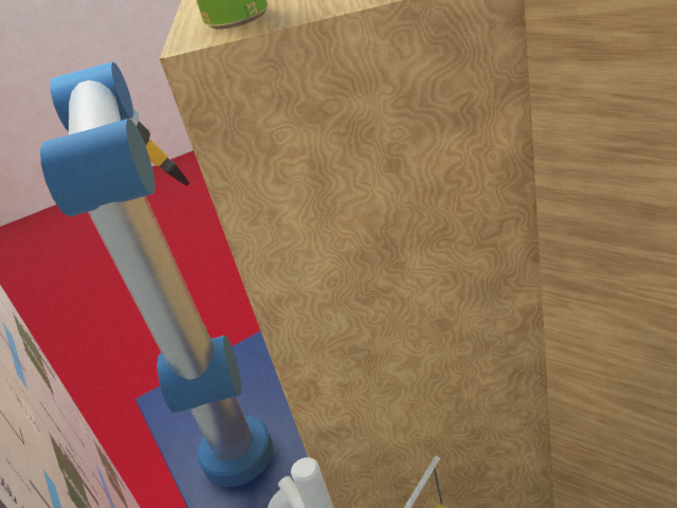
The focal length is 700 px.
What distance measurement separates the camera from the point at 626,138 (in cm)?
52.0

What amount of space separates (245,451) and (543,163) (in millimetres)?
706

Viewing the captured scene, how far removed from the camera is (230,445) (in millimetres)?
1061

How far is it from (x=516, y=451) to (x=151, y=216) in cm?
50.6

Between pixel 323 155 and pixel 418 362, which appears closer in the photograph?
pixel 323 155

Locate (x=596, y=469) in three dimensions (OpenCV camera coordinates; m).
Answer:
(0.281, 0.234, 0.767)

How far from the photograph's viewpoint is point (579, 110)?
530 millimetres

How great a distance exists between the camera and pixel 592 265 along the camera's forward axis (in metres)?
0.607

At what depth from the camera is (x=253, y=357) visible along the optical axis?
131.1 cm

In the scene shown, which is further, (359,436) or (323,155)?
(359,436)

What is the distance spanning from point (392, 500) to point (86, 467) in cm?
44.4

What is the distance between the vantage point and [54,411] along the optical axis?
3.168 feet

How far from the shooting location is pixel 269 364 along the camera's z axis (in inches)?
50.62

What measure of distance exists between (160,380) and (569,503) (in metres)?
0.552

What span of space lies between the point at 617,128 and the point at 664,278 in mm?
138

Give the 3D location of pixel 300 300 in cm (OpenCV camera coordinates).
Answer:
(-3.5, 4.3, 65.2)

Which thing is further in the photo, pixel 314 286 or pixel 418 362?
pixel 418 362

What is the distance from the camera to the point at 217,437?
1.049m

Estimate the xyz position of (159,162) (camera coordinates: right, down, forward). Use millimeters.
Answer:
(-310, -158, 1216)

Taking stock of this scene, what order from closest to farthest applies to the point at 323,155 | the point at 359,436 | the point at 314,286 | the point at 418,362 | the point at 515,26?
the point at 515,26
the point at 323,155
the point at 314,286
the point at 418,362
the point at 359,436

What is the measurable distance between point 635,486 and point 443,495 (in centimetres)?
21.4

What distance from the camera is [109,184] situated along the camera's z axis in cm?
76.7

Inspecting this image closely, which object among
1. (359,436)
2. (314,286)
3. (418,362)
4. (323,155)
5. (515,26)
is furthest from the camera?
(359,436)
